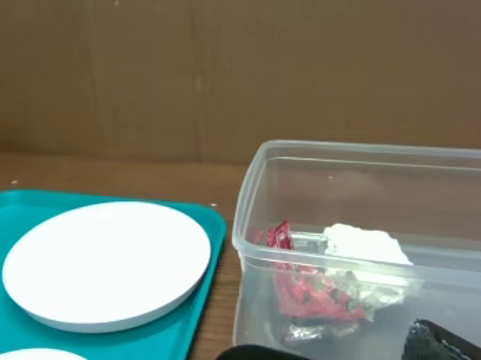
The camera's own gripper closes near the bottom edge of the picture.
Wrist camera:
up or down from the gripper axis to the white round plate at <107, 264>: down
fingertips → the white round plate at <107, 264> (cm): 33
